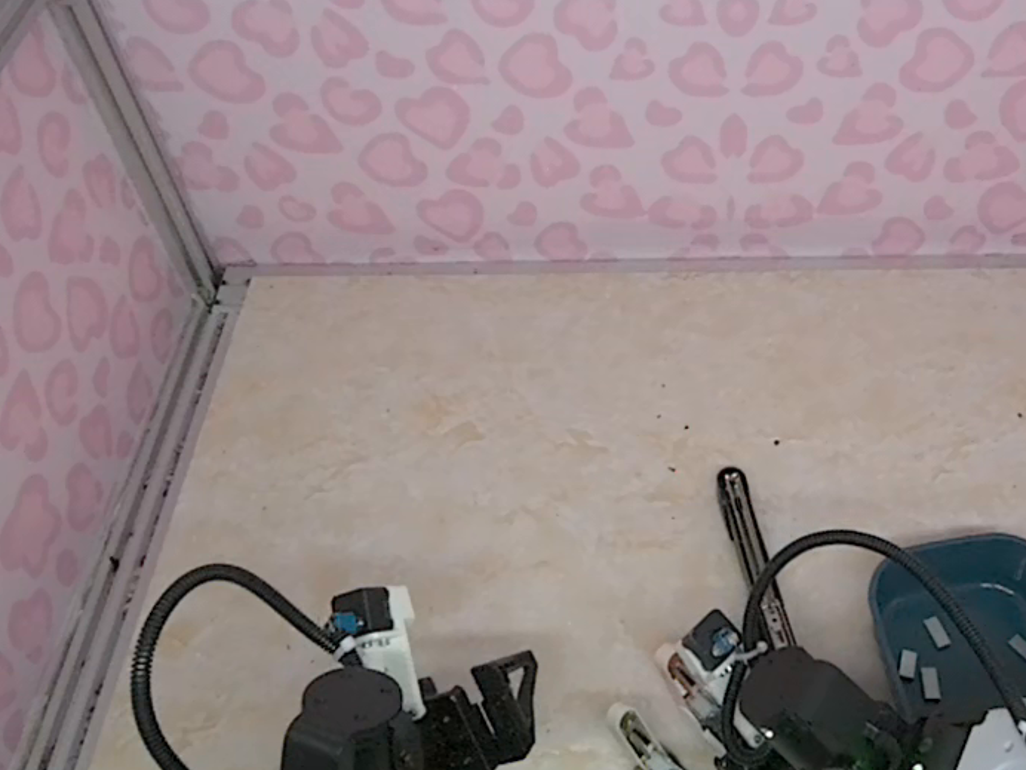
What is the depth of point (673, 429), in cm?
109.3
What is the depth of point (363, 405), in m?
1.122
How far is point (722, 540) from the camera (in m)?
1.015
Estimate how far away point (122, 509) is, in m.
1.101
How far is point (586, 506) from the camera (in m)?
1.045
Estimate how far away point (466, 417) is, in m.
1.107
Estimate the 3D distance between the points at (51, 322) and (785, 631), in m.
0.709
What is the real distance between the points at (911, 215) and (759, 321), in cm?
21.1
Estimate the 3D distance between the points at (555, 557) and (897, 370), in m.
0.404
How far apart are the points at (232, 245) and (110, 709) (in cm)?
53.3
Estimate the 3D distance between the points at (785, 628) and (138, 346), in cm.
72.8
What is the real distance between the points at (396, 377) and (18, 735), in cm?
45.2
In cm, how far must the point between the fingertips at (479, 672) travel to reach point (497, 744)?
9.5
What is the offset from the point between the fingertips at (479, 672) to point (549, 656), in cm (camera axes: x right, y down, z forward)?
4.1, 1.5, 10.4
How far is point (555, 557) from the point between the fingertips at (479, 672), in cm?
18.2
